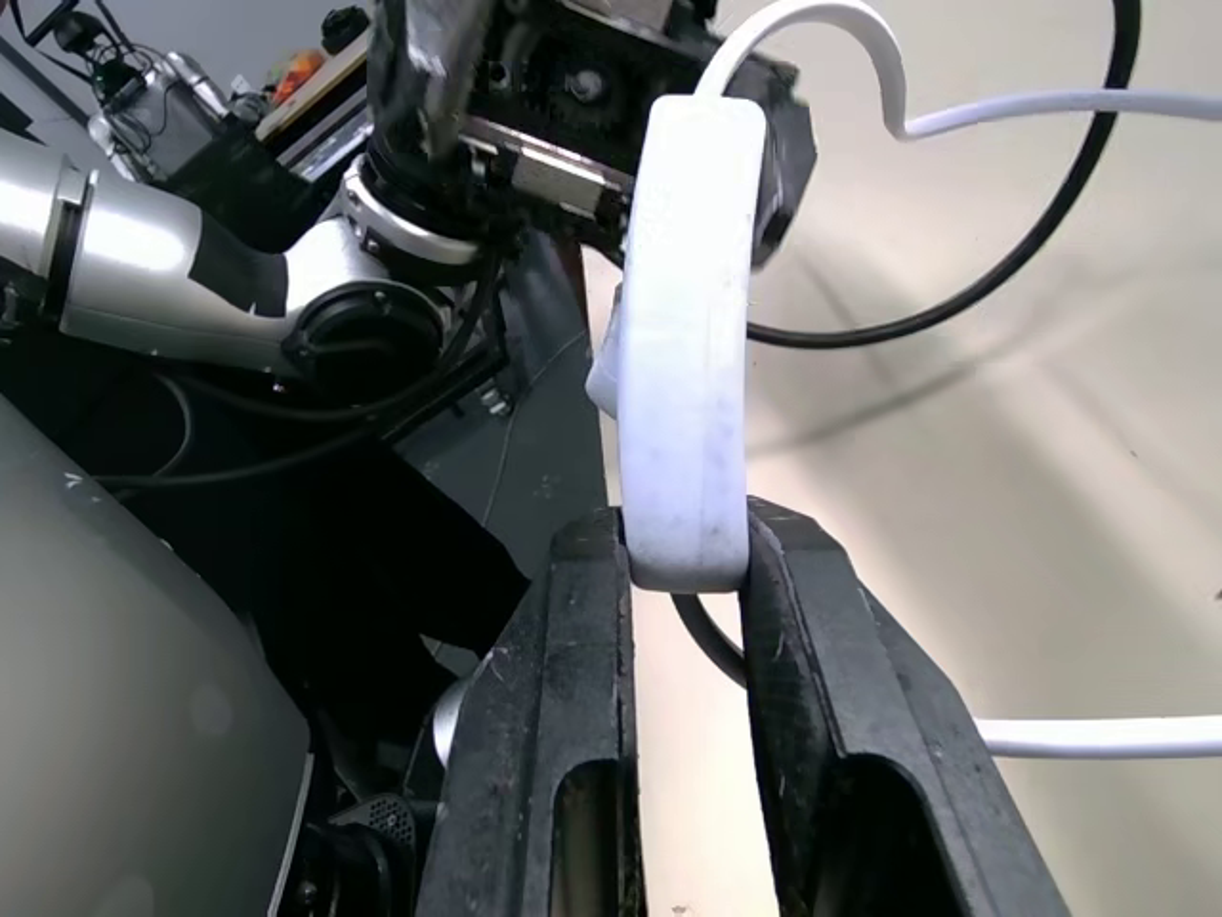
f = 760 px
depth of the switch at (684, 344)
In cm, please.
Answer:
8
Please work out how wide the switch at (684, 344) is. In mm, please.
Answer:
14
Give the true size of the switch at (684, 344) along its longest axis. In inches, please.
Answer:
2
